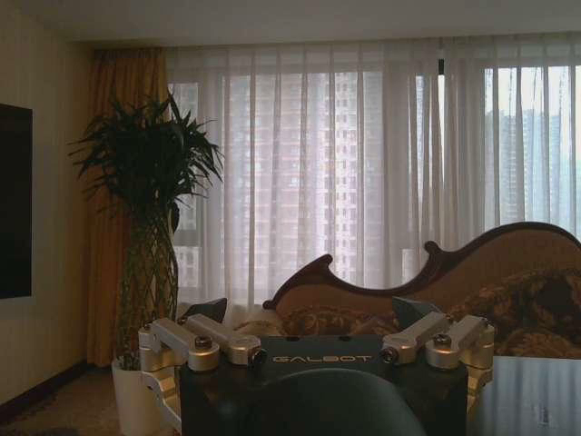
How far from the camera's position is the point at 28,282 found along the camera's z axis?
1.774m

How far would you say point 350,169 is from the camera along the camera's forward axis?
2.523 metres

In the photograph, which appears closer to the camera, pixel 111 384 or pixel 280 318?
pixel 280 318

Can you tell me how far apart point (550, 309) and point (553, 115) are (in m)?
1.573

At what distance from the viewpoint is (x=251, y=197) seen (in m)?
2.569

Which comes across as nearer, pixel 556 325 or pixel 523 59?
pixel 556 325

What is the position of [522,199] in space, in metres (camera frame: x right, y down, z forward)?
(1.588, -0.159, 2.438)

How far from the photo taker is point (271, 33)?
2260 mm

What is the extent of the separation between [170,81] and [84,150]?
0.795 metres

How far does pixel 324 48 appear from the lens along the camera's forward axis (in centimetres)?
254.4

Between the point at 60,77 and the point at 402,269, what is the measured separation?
101.43 inches

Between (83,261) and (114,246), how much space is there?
0.799 feet

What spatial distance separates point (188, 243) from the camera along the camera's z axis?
2.632m

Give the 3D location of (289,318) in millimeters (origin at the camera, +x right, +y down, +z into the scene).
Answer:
(-12, 458, 1708)

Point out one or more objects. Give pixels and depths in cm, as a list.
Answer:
- plant (150,209): 185.3 cm

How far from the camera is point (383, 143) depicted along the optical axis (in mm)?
2507

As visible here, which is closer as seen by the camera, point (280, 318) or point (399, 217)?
point (280, 318)

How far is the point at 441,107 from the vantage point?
251.3 centimetres
